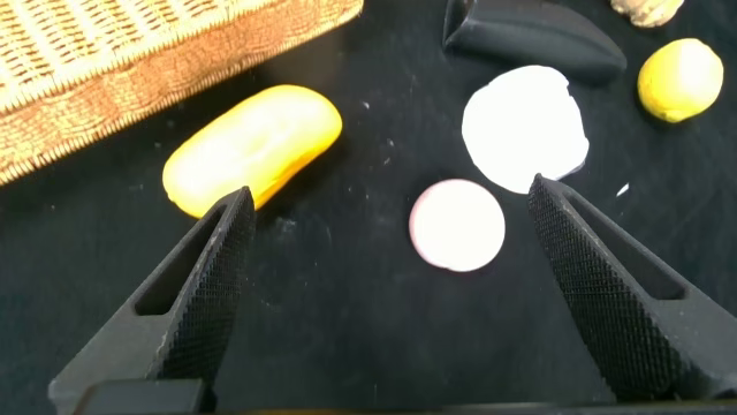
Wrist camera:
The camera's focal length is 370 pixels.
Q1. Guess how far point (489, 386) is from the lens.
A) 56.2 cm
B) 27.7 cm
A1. B

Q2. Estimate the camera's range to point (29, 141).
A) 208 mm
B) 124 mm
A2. A

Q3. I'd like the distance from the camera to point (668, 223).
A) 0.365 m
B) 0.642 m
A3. A

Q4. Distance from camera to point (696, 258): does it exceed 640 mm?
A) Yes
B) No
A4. B

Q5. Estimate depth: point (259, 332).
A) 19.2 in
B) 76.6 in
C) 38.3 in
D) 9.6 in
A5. D

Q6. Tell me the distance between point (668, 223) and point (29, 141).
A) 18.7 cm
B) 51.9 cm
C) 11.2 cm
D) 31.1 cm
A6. B

